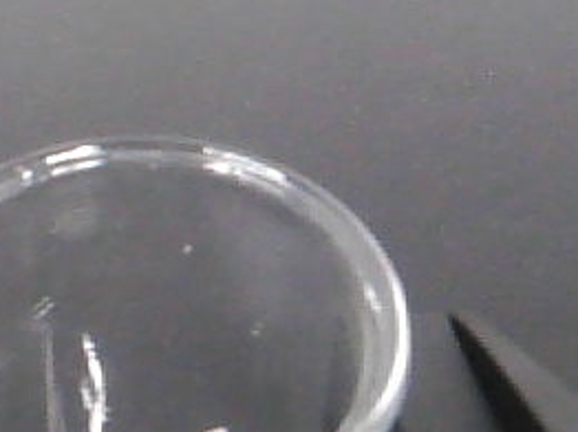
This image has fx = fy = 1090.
* **which farther the point at 510,221 or the point at 305,369:** The point at 510,221.
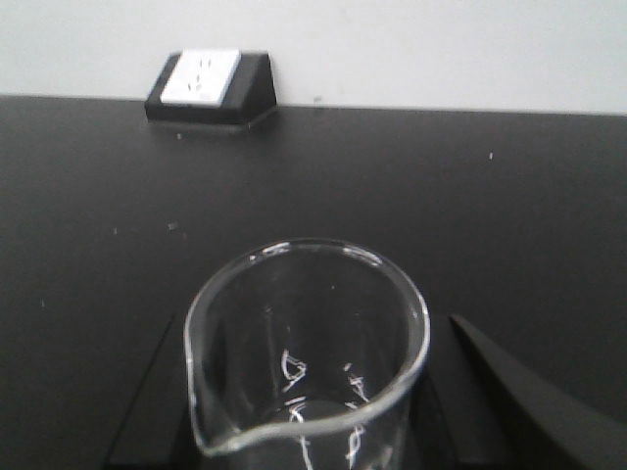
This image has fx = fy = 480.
* **which farther the point at 109,55 or the point at 528,254:** The point at 109,55.
